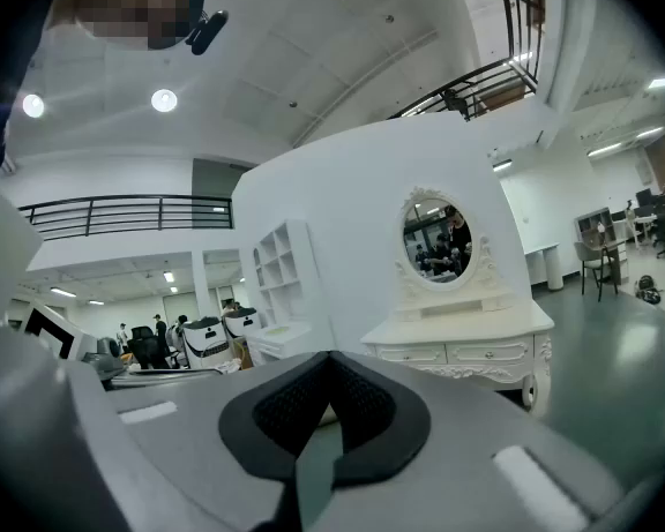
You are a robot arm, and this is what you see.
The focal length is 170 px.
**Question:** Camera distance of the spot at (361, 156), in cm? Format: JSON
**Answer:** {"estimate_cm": 130}

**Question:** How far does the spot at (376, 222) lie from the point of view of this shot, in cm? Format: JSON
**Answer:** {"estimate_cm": 128}

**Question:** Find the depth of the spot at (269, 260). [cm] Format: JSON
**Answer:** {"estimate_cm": 197}

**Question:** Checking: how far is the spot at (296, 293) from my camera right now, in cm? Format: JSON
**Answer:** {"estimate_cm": 206}

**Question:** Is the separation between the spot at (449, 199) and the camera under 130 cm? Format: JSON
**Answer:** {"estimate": true}

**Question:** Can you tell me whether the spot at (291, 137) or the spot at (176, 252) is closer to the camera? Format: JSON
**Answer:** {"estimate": "spot at (176, 252)"}

